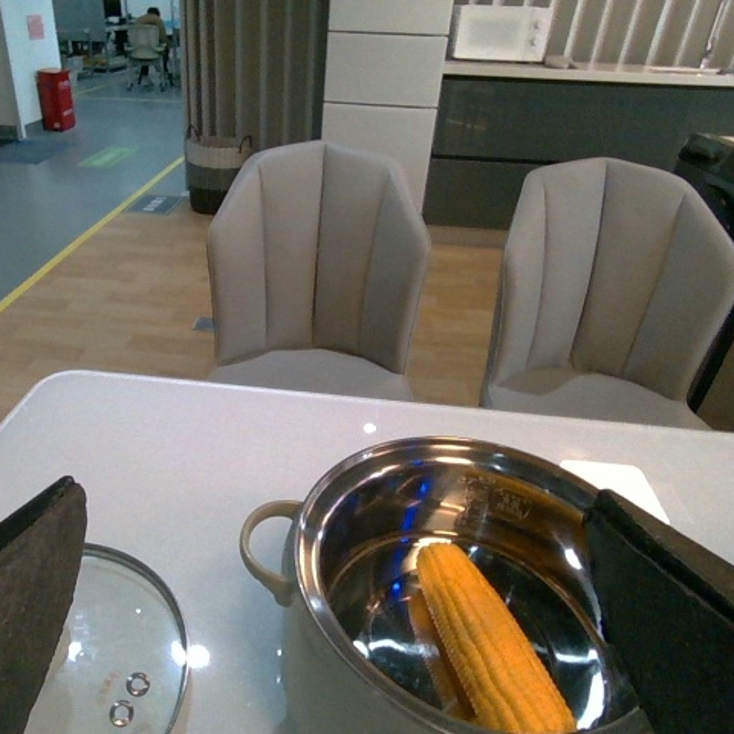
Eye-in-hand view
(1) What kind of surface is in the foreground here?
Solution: A glossy white tabletop
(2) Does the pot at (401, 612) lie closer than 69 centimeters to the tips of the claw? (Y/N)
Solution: Y.
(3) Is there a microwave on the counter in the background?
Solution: Yes, a white microwave sits on the counter.
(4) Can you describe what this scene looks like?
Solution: A metal pot with an ear of corn inside sits on a white table, with a glass lid lying to its left and dark gripper fingers at both edges. Two padded grey-beige chairs stand across the table. Behind them are kitchen cabinets with a white microwave, and an office-like area with a seated person is visible in the distance.
